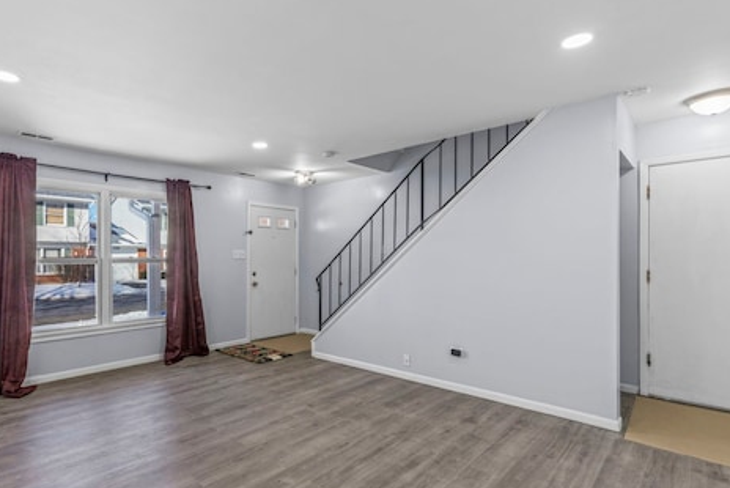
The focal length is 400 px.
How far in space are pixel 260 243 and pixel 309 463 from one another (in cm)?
437

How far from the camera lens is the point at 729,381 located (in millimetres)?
3961

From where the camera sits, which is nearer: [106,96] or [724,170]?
[106,96]

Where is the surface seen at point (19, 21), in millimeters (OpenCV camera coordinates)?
(-1861, -1195, 2008)

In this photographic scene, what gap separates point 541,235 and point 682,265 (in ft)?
4.81

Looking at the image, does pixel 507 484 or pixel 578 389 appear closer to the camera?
pixel 507 484

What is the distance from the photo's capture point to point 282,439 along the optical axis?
9.77 ft

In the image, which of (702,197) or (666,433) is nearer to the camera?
(666,433)

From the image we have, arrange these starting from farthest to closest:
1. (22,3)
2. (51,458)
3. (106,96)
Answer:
(106,96), (51,458), (22,3)

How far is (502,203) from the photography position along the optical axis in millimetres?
4034

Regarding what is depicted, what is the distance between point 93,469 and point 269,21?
2982 mm

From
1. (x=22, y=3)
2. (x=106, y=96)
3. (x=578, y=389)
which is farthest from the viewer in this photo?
(x=578, y=389)

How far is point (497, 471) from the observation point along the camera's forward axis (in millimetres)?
2698

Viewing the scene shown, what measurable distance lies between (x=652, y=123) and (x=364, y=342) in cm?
373

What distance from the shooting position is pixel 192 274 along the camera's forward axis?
5.28 metres

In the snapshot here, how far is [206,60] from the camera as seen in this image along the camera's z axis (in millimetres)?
2558

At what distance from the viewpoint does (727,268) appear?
4009 mm

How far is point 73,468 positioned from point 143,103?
9.05 feet

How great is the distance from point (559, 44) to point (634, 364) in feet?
11.0

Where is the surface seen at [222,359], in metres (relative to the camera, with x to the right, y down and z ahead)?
(-1.95, 1.57, 5.19)

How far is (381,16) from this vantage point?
7.26ft

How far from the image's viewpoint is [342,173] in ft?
21.1

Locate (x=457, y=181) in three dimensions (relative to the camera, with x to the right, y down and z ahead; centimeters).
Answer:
(120, -84, 578)
